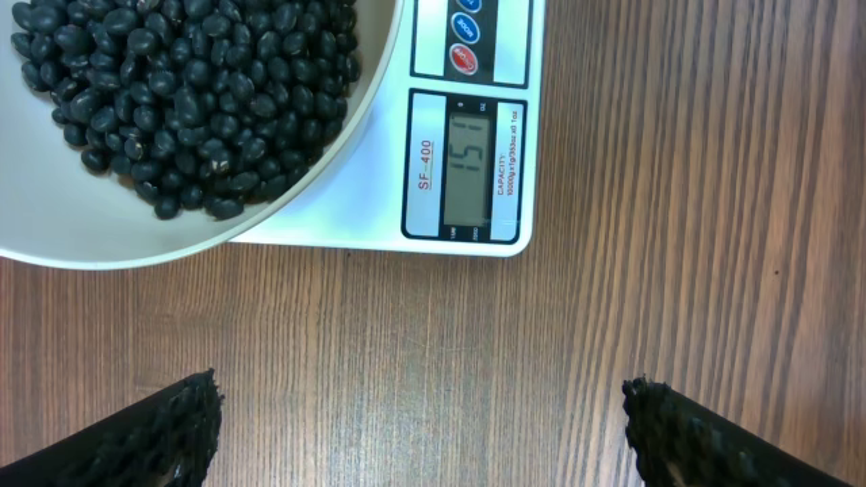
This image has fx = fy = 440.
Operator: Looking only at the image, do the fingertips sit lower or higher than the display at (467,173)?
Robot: lower
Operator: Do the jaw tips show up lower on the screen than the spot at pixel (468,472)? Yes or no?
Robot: no
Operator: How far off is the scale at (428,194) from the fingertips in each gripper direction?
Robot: 0.002m left, 0.005m up and 0.118m forward
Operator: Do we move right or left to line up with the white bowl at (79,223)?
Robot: left
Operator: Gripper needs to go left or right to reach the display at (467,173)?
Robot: right
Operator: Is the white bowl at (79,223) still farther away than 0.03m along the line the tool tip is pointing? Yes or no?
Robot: yes
